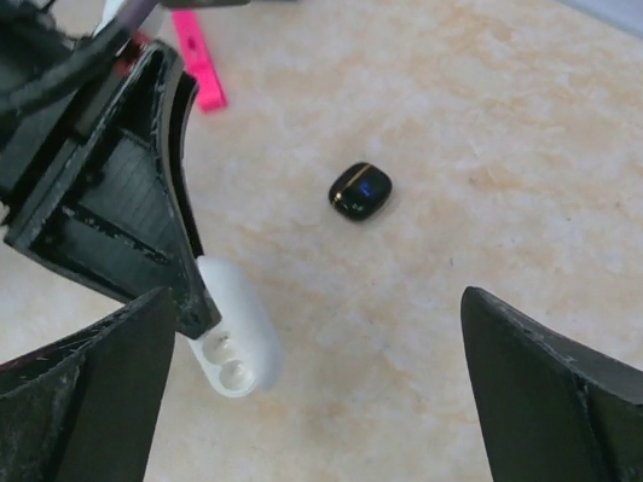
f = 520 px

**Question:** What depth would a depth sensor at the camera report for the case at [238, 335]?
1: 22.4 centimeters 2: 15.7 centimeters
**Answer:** 1

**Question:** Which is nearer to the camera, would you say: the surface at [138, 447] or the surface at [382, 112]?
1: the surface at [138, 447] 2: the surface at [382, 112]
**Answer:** 1

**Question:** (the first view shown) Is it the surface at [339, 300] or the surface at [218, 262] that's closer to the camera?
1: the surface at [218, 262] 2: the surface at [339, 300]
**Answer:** 1

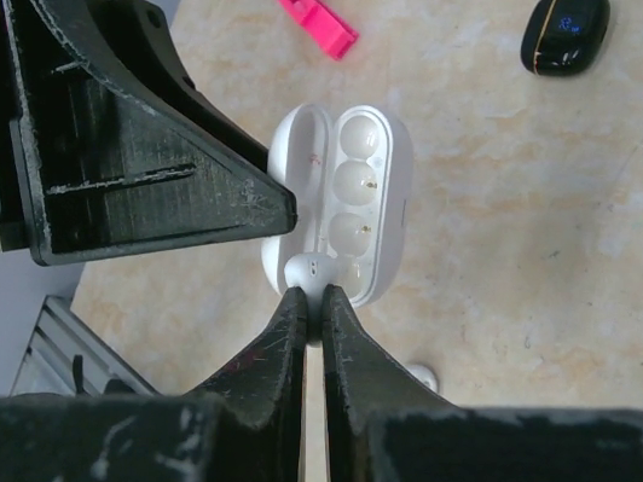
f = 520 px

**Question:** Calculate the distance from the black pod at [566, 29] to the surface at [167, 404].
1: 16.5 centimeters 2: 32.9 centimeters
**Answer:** 2

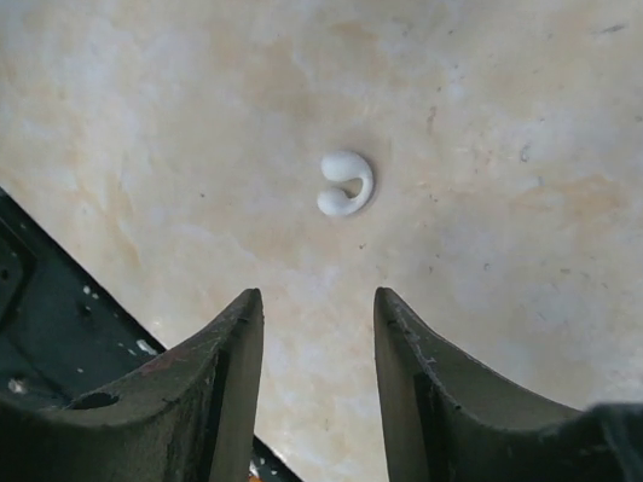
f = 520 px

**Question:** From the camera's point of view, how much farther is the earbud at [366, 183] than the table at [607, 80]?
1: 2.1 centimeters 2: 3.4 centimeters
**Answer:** 2

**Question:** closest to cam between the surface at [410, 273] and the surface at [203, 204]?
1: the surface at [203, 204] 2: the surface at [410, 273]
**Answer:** 2

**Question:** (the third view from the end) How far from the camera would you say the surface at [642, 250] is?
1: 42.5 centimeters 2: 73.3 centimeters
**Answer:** 1

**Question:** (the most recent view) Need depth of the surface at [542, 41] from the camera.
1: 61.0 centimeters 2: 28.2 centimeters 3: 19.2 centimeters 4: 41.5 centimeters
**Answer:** 3

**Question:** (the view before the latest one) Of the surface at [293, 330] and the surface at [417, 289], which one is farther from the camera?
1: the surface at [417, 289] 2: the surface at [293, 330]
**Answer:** 1

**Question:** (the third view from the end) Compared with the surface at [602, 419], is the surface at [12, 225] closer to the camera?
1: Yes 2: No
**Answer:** 2

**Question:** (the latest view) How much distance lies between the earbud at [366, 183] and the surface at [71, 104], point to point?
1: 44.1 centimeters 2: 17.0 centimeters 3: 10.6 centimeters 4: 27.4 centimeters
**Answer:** 2

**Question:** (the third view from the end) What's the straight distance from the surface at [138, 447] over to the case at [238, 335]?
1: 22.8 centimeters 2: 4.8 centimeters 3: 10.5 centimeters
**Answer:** 3

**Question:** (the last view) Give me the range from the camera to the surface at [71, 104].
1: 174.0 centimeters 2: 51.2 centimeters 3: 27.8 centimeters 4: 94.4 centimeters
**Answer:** 3

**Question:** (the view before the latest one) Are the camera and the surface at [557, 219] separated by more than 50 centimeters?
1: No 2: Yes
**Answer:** 1

